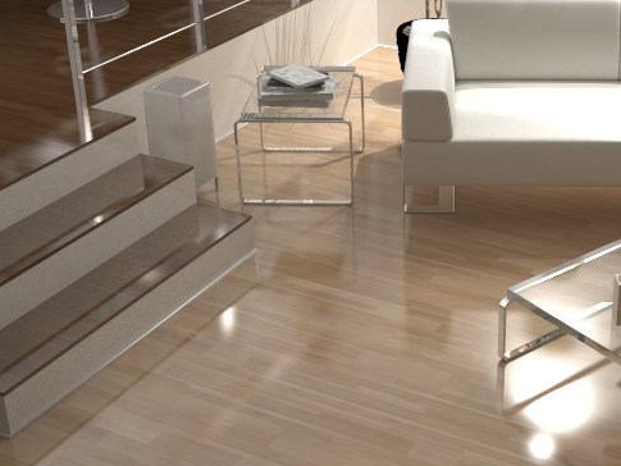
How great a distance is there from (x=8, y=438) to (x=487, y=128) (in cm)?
198

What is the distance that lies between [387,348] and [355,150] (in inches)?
61.3

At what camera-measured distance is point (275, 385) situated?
3.50 m

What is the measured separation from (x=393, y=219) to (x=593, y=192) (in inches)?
33.5

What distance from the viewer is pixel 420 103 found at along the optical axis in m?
4.08

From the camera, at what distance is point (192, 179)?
426 cm

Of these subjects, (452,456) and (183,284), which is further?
(183,284)

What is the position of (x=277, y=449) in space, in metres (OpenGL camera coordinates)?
(-0.09, -0.60, -3.23)

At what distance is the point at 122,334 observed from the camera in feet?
12.1

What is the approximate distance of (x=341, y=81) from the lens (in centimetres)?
469

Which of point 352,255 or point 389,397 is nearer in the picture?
point 389,397

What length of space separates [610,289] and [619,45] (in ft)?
4.97

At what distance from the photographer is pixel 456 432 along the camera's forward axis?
3.25 meters

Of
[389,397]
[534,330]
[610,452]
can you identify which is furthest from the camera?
[534,330]

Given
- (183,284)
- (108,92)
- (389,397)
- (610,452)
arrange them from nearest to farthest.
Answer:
1. (610,452)
2. (389,397)
3. (183,284)
4. (108,92)

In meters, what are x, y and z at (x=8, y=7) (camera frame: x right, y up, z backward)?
(-1.48, 1.12, -5.65)

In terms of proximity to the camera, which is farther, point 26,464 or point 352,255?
point 352,255

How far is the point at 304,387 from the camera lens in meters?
3.49

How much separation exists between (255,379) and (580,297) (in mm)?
1028

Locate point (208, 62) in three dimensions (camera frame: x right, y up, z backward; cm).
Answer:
(-45, 76, -501)

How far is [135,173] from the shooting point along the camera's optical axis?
4.20m

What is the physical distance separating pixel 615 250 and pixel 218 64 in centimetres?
219

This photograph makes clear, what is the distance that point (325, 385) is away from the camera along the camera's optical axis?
3485 millimetres
